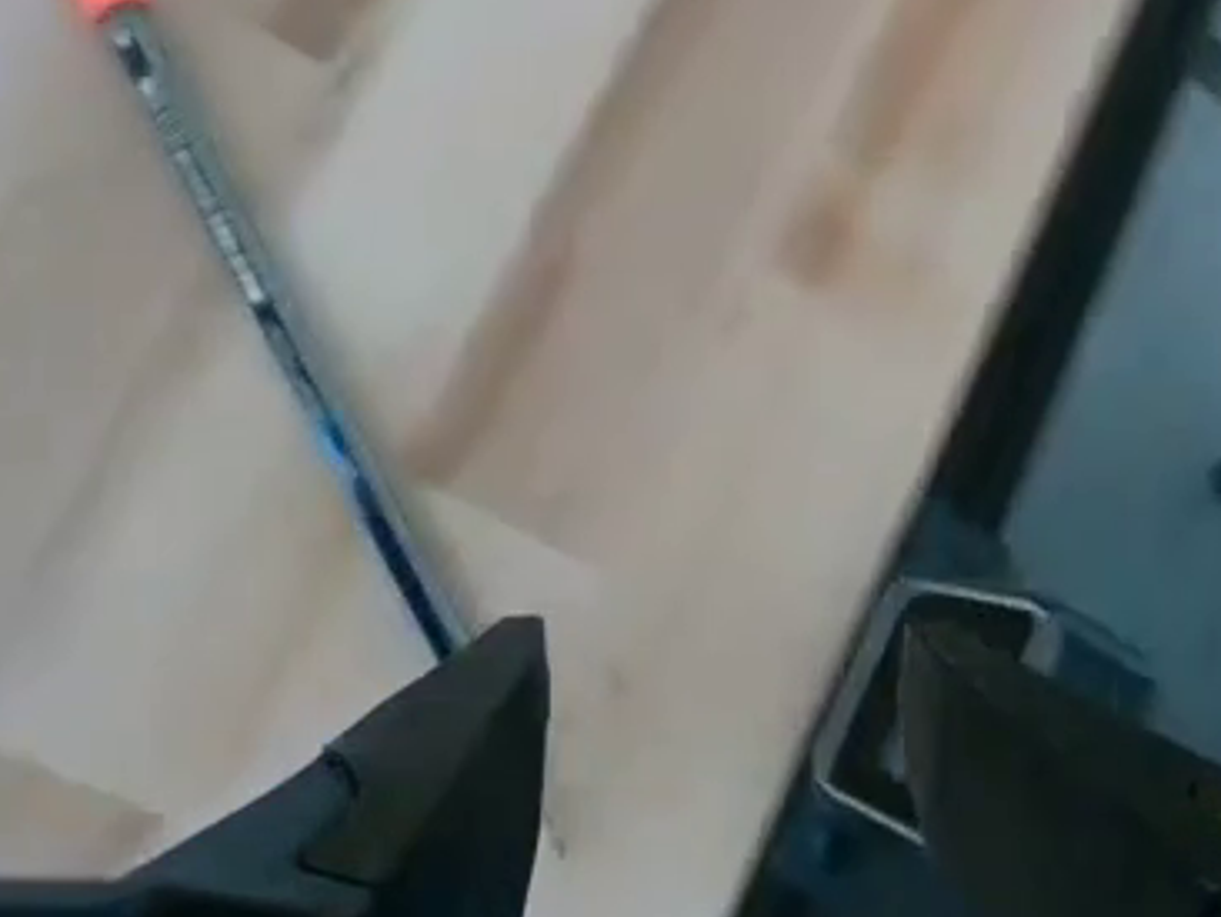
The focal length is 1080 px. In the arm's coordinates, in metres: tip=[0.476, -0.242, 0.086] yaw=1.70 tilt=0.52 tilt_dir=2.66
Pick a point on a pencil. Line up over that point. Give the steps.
Pencil: pixel (241, 248)
Spot straight below the gripper: (543, 627)
Offset right in the image ≈ -0.054 m
Offset up in the image ≈ 0.065 m
Image right, in the arm's axes = (cos(yaw), sin(yaw)) = (cos(1.70), sin(1.70)) = (-0.129, 0.992)
Image up, in the arm's axes = (-sin(yaw), cos(yaw)) = (-0.992, -0.129)
Move = offset right · image right + offset up · image up = -0.054 · (-0.129, 0.992) + 0.065 · (-0.992, -0.129) = (-0.058, -0.062) m
Goal = tip + move = (0.476, -0.242) + (-0.058, -0.062) = (0.418, -0.304) m
Length of the move = √((-0.058)² + (-0.062)²) = 0.085 m
Lined up to begin with (within 0.02 m)? 0.085 ≥ 0.02, so no
